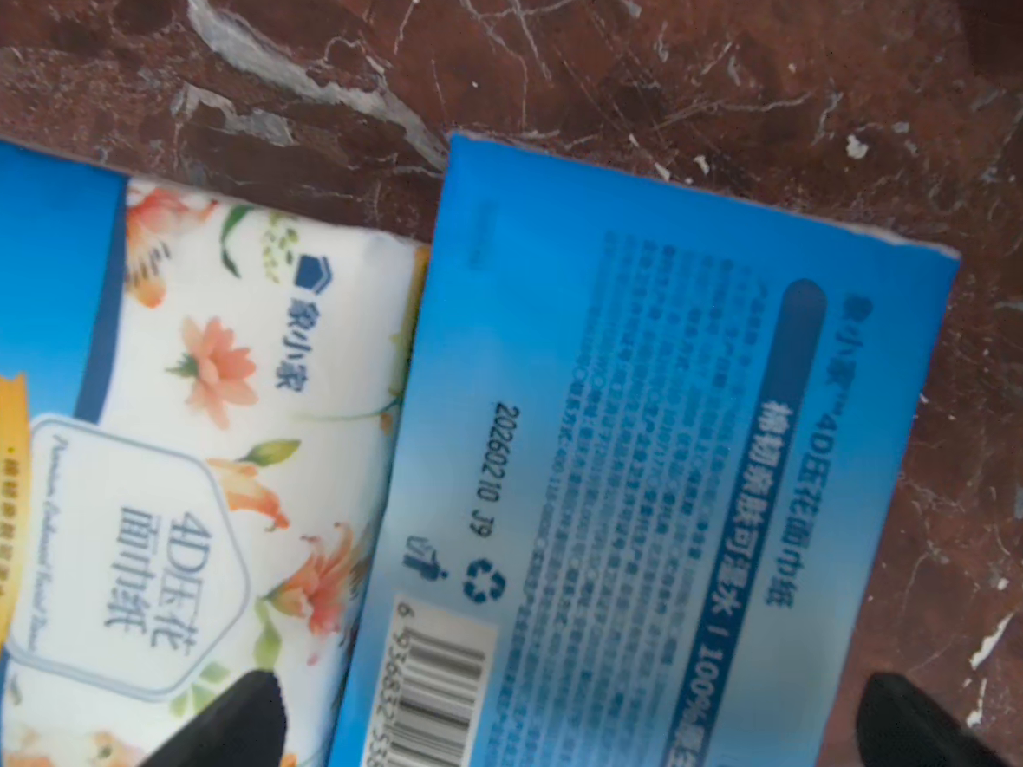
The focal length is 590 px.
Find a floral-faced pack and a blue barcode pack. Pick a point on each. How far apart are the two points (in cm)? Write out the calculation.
Floral-faced pack: pixel (140, 472), depth ≈ 10.3 cm
Blue barcode pack: pixel (652, 489), depth ≈ 9.9 cm
Difference in the image plane ≈ 8.9 cm
Depth difference = 10.3 - 9.9 = 0.4 cm
Distance = sqrt(difference in the image plane^2 + depth difference^2) = sqrt(8.9^2 + 0.4^2) = 8.9 cm
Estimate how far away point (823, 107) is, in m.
0.162
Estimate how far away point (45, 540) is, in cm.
10.5
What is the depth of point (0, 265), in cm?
10.2
